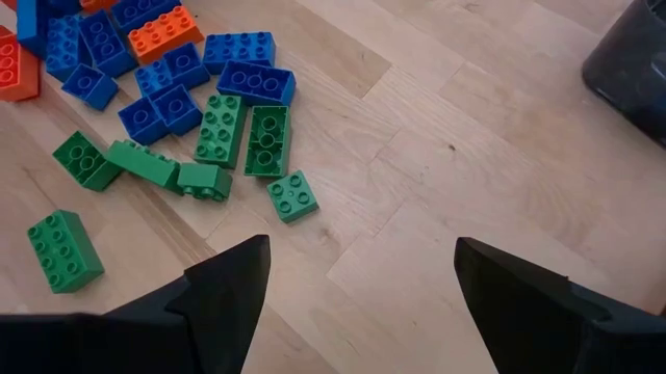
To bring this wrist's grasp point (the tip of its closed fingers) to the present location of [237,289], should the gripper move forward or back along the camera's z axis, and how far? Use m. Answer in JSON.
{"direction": "back", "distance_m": 0.032}

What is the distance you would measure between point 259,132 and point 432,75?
0.169 m

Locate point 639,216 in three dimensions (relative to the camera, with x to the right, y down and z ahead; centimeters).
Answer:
(24.2, 2.2, 26.3)

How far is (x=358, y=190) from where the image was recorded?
28.8 cm

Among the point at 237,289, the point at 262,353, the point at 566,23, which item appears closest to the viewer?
the point at 237,289

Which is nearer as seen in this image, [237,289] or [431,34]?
[237,289]

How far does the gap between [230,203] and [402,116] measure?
172 millimetres

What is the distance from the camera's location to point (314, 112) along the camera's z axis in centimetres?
31.2

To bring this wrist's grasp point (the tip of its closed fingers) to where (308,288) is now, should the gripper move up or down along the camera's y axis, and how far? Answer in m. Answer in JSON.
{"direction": "down", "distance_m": 0.061}

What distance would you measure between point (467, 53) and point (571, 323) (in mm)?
310

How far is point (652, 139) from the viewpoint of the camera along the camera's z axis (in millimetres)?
279

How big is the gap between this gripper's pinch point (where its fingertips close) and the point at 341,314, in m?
0.171

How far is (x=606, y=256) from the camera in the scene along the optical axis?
0.843ft

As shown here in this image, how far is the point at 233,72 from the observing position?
0.315m

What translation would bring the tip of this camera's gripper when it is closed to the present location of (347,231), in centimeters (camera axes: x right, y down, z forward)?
(-0.1, 1.6, 17.0)

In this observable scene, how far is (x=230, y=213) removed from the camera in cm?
29.1

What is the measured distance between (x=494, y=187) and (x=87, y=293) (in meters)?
0.355

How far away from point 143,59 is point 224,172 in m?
0.153

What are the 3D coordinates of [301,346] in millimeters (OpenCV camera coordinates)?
(-26, 121, 257)

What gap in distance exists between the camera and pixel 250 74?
0.313 metres

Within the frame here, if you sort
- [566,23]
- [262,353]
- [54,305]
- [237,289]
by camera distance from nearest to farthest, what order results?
1. [237,289]
2. [262,353]
3. [54,305]
4. [566,23]

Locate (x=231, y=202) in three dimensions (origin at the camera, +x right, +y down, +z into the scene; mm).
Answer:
(-91, 11, 294)

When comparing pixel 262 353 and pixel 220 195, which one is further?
pixel 220 195

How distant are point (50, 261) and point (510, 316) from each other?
1.097ft

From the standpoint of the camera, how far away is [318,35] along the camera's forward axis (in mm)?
336

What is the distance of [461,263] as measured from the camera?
0.102 m
